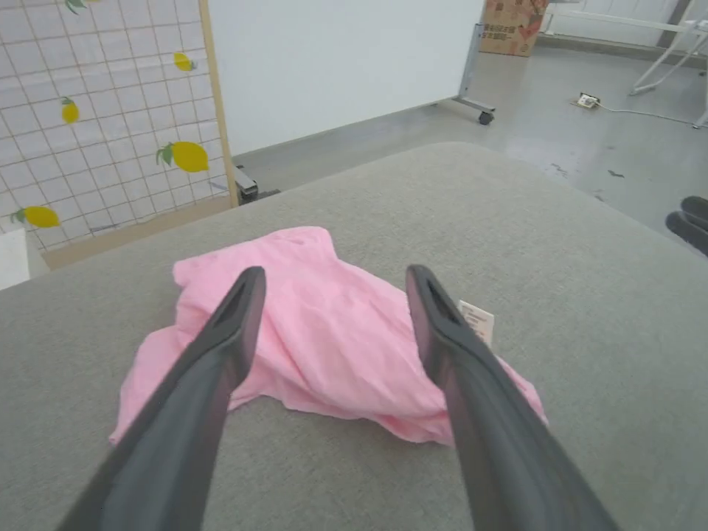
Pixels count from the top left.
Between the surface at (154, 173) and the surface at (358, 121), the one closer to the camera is the surface at (154, 173).
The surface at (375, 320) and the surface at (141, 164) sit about seventy-six centimetres from each other.
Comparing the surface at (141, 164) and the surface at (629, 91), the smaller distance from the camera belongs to the surface at (141, 164).
